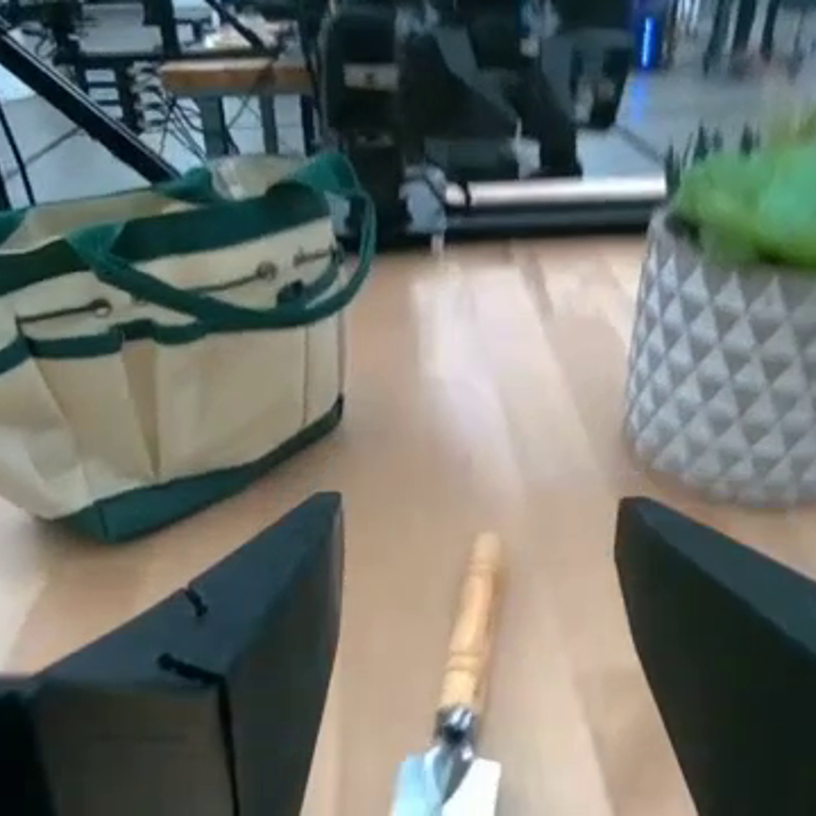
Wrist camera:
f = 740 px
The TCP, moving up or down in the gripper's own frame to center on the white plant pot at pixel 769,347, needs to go 34 mm down.
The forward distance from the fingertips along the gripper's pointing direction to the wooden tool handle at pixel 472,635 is 148 mm.
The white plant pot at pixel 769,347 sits 265 mm from the gripper's fingertips.
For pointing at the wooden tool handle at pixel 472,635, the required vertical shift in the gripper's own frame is down.
